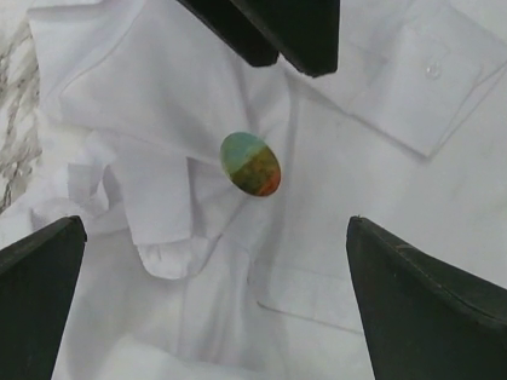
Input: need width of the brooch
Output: 1.7 inches
